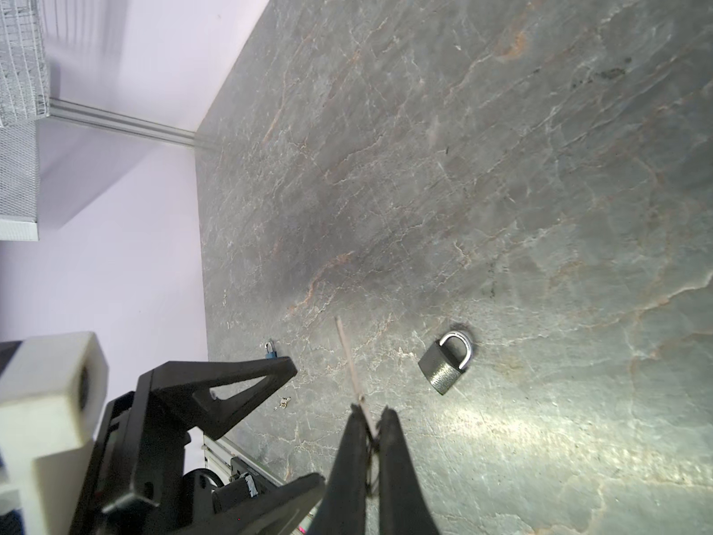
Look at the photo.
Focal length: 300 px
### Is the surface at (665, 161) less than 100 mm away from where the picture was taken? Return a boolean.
false

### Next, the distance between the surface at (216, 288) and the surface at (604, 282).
713 mm

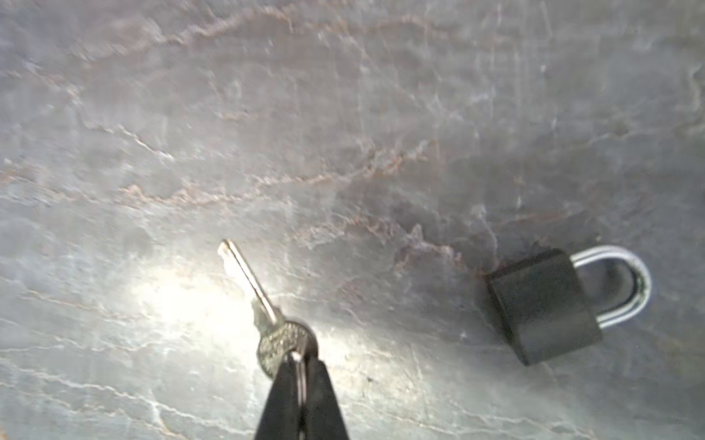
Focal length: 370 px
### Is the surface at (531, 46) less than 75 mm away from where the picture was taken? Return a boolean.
false

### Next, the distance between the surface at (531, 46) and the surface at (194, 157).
144 mm

